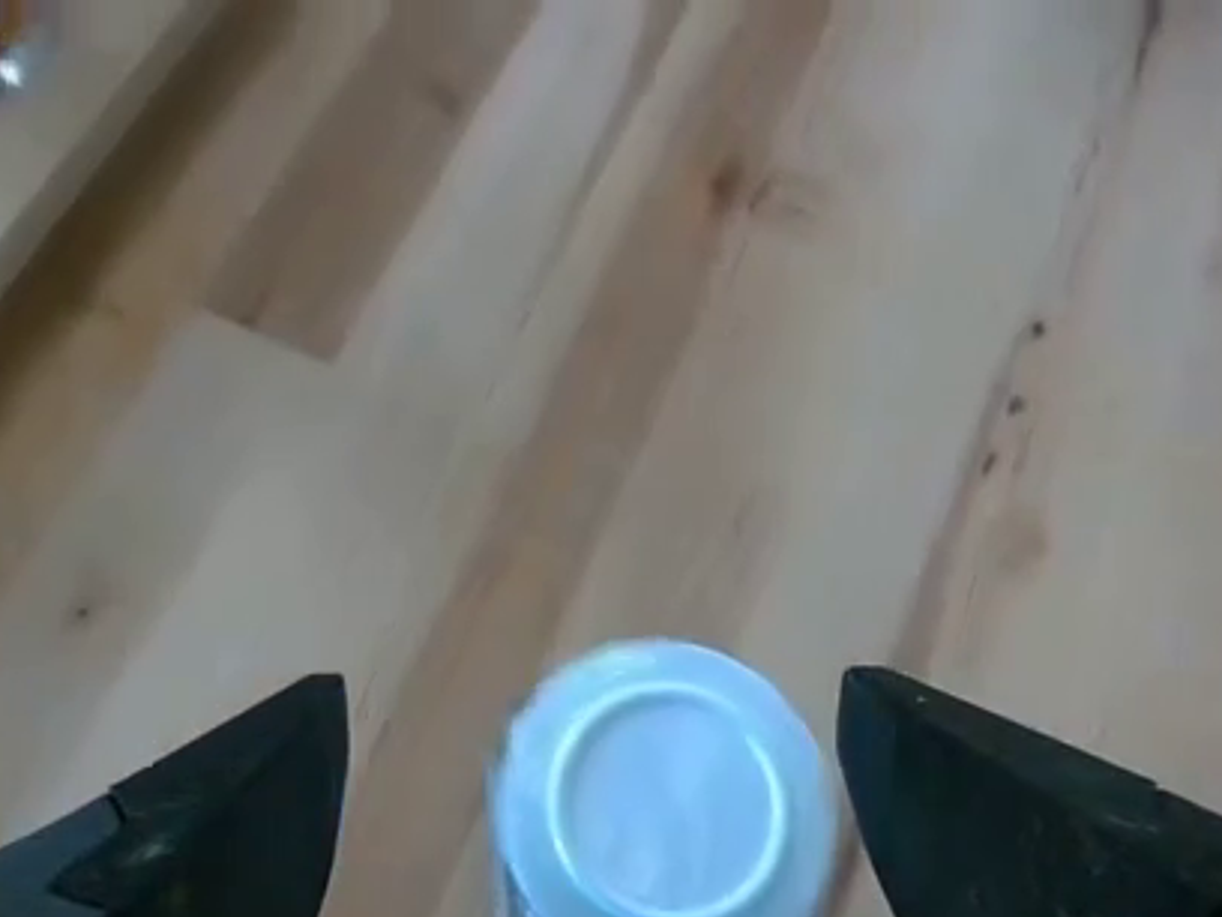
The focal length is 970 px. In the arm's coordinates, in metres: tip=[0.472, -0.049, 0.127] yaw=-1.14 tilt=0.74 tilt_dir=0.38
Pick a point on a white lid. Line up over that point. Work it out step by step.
White lid: pixel (663, 807)
Where the gripper would land: (565, 751)
Error right in the picture: about 0.012 m
Error up in the picture: about -0.007 m
Picture right, in the arm's axes = (cos(yaw), sin(yaw)) = (cos(-1.14), sin(-1.14)) = (0.418, -0.909)
Picture up, in the arm's axes = (-sin(yaw), cos(yaw)) = (0.909, 0.418)
Move = error right * picture right + error up * picture up = 0.012 * (0.418, -0.909) + (-0.007) * (0.909, 0.418) = (-0.001, -0.014) m
New position = tip + move = (0.472, -0.049) + (-0.001, -0.014) = (0.471, -0.063) m
Length of the move = sqrt((-0.001)^2 + (-0.014)^2) = 0.014 m
Lined up to begin with (within 0.02 m)? 0.014 < 0.02, so yes
